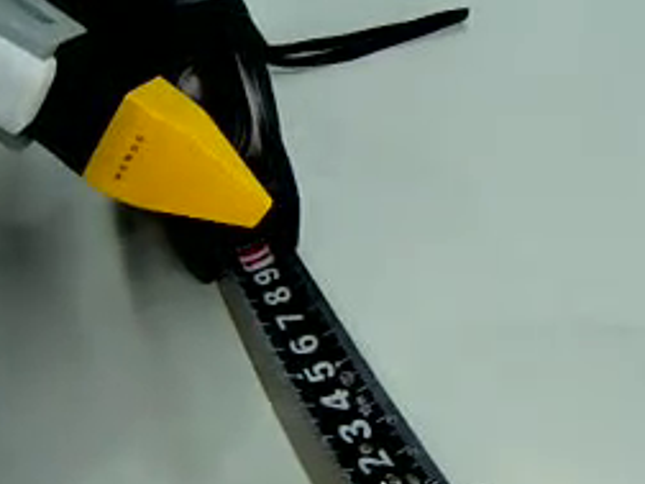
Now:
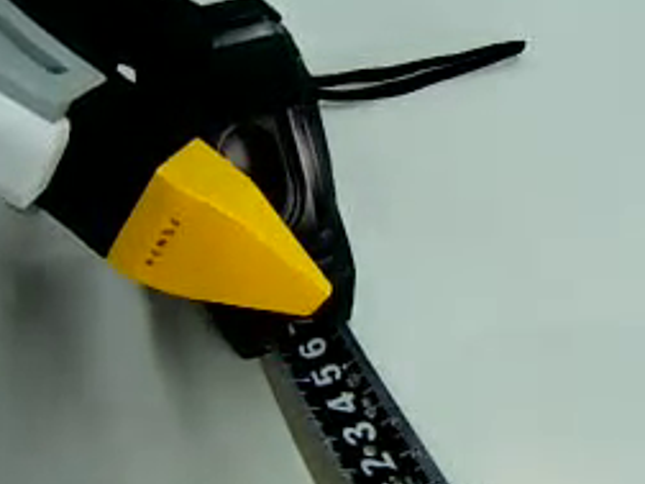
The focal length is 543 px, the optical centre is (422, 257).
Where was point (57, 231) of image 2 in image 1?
[41, 178]
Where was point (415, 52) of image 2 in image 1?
[369, 22]
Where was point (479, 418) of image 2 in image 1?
[412, 325]
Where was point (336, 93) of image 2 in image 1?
[291, 60]
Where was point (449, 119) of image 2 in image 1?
[395, 78]
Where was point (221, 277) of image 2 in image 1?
[177, 189]
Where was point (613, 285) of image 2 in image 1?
[540, 213]
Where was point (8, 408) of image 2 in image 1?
out of view
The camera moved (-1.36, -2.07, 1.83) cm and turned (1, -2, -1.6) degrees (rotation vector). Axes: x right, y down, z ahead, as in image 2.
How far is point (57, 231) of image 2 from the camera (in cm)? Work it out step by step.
Match in image 1: (41, 178)
Lens distortion: too large to triangulate
Depth ≈ 18.9 cm
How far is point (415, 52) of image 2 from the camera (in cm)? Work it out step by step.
Match in image 1: (369, 22)
Lens distortion: too large to triangulate
Depth ≈ 27.3 cm
